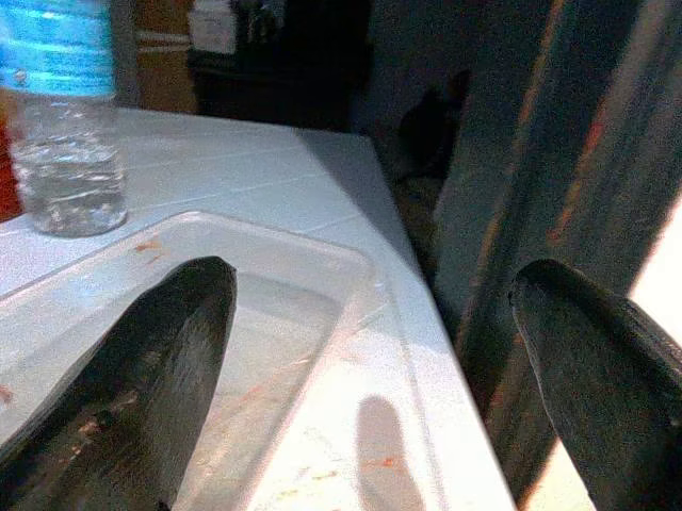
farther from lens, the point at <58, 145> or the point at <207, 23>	point at <207, 23>
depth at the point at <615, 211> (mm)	176
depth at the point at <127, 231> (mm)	302
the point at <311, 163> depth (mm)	538
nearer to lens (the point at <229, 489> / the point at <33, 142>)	point at <229, 489>
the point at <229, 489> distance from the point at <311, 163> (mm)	438
